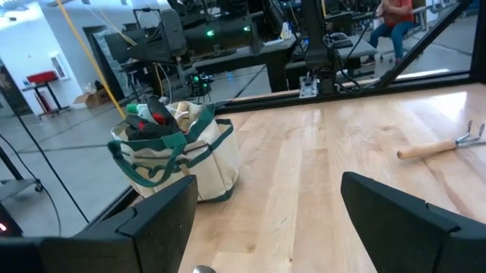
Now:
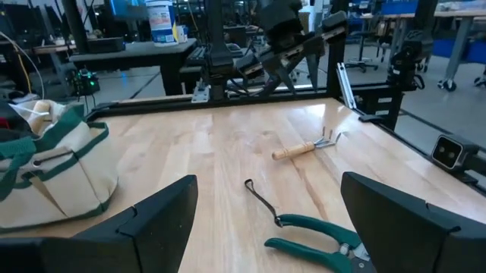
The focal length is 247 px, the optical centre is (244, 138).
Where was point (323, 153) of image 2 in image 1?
[470, 154]
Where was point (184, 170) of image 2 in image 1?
[298, 165]
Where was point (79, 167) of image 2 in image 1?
[212, 157]
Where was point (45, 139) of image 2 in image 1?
[191, 133]
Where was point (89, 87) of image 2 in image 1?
[203, 88]
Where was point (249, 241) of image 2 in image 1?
hidden
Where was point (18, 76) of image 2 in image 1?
[155, 83]
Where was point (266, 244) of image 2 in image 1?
hidden
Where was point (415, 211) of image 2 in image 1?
on the gripper
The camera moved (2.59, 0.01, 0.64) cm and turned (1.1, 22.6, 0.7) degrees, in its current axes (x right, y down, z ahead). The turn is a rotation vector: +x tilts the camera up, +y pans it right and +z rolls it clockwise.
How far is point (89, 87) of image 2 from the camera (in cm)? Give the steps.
Match in image 1: (203, 88)
Lens distortion: small
With the camera's turn undone = (203, 88) rotated by (-1.1, -22.6, -0.7) degrees = (89, 86)
Shift in y = 86 - 87 = -1 px, too small to triangulate
Depth ~ 387.8 cm
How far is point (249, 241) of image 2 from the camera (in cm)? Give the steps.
Match in image 1: hidden, so can't triangulate
Depth ~ 29.1 cm
